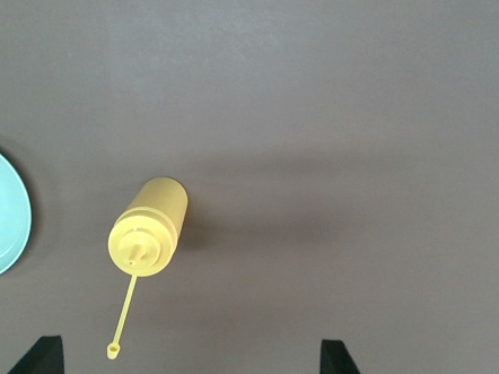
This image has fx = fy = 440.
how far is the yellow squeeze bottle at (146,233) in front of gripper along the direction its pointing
23 cm
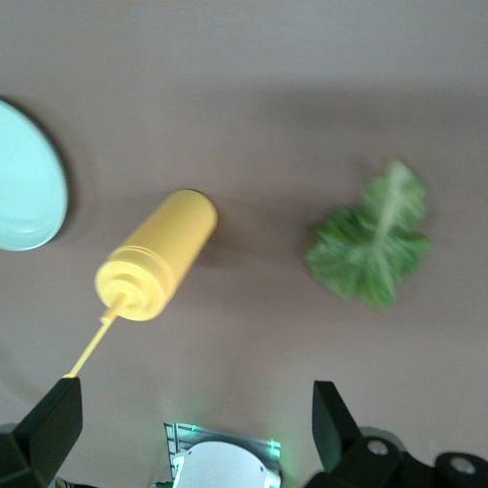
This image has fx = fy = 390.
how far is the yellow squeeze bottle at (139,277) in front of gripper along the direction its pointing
15 cm
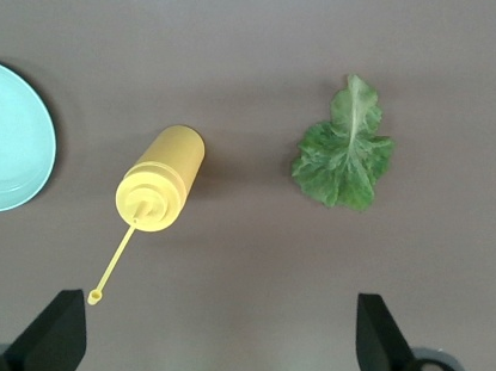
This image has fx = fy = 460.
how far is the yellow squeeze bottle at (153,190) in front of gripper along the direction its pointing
25 cm
